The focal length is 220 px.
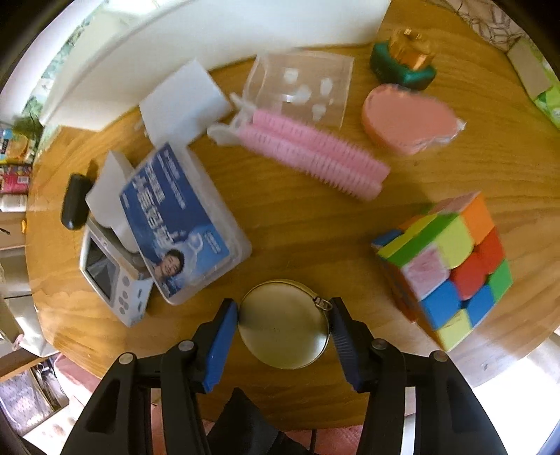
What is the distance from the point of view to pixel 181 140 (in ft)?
0.40

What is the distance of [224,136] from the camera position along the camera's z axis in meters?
0.12

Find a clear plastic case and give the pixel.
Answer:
(305, 88)

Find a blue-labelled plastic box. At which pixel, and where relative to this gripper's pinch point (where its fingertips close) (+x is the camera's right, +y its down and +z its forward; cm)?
[182, 221], offset (-5.5, -5.1, -2.3)

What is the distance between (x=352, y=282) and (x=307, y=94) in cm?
13.0

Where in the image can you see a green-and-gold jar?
(404, 63)

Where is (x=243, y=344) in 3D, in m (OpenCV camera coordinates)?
(-0.030, 0.071, 0.146)

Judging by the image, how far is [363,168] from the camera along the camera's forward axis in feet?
0.33

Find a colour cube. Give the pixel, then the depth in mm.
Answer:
(452, 266), 69 mm

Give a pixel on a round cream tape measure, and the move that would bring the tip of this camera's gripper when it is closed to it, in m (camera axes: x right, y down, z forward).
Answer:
[285, 324], offset (0.000, 0.004, -0.020)

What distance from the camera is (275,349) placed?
0.11m

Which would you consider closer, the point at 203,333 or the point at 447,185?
the point at 203,333

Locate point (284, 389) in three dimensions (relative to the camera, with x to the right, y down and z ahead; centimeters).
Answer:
(0.1, 11.3, 14.6)

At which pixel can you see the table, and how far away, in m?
(315,228), 0.131 m

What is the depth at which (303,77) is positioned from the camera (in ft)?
0.39

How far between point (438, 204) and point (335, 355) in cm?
12.3

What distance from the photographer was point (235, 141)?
119 millimetres

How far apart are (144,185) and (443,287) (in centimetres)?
16.6

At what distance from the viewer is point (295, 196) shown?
130 millimetres

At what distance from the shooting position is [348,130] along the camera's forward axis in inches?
4.75

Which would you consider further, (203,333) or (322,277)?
(322,277)

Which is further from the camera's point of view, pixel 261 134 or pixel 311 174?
pixel 311 174

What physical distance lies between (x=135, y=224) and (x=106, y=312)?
14.6 centimetres
